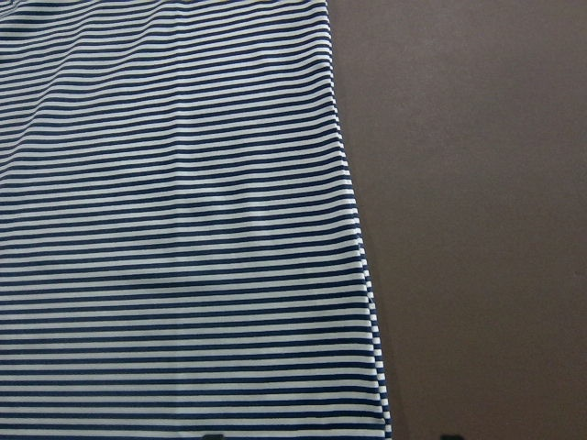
Looking at point (503, 390) and point (177, 240), what sits nearer the lens is point (503, 390).
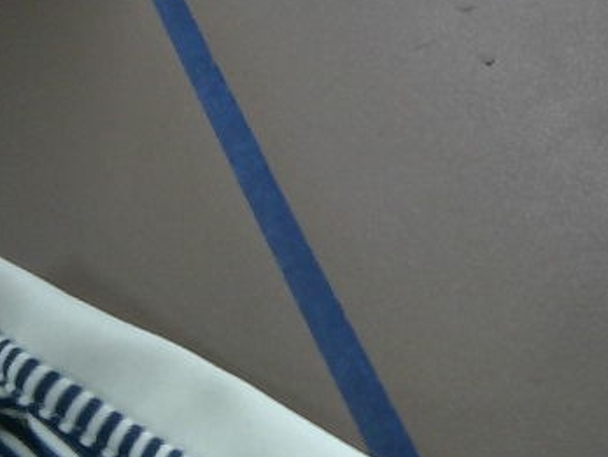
Looking at point (200, 14) and point (360, 403), what sits nearer the lens is point (360, 403).
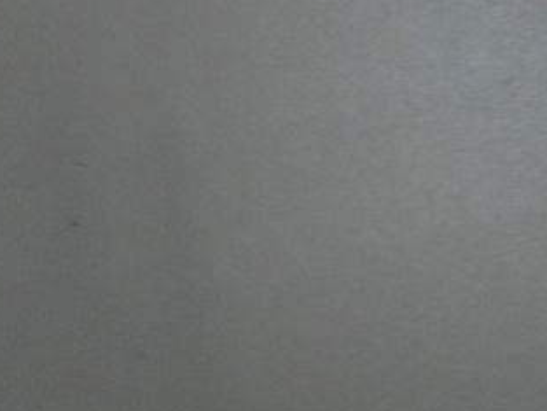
Looking at point (294, 305) and point (109, 41), what sits nearer the lens is point (294, 305).
